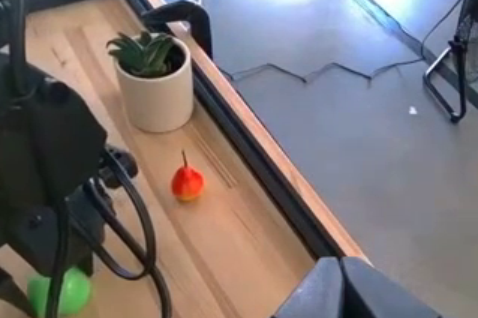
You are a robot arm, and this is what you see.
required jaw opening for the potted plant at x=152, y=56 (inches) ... 2.9
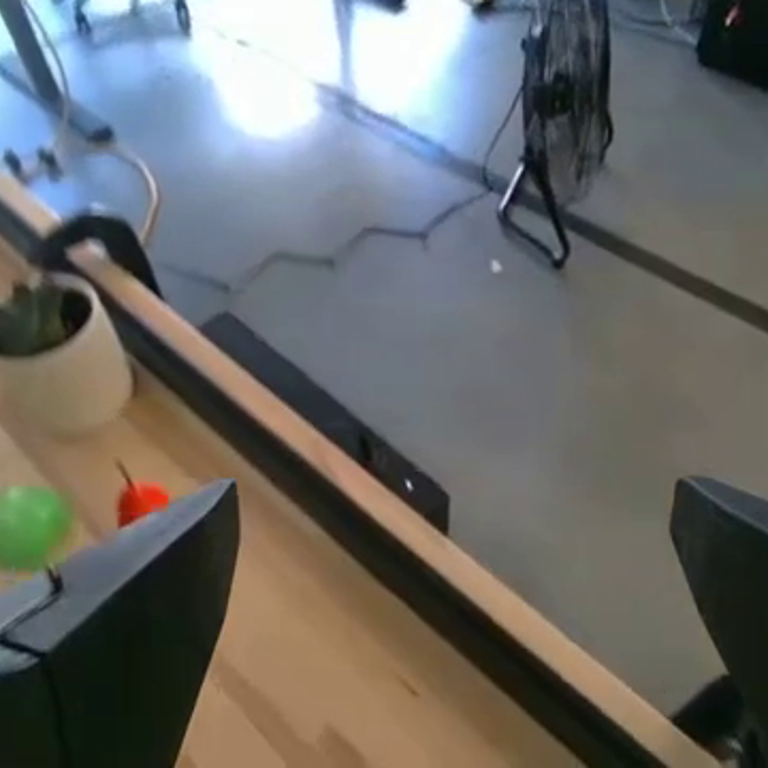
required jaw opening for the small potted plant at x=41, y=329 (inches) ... 2.7
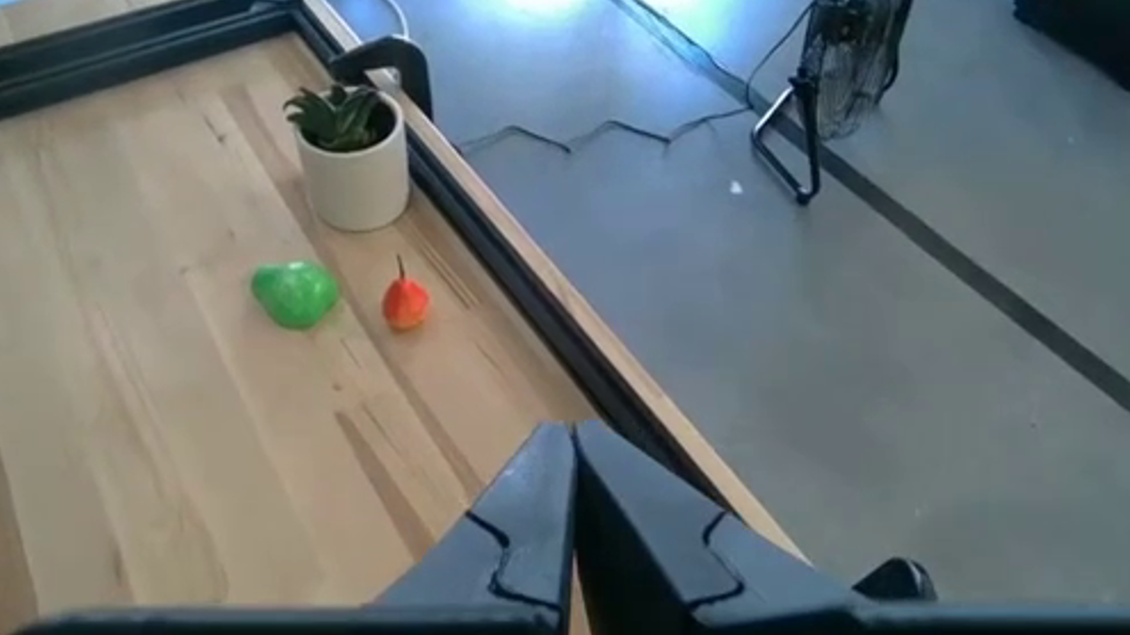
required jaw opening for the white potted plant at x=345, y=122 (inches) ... 2.9
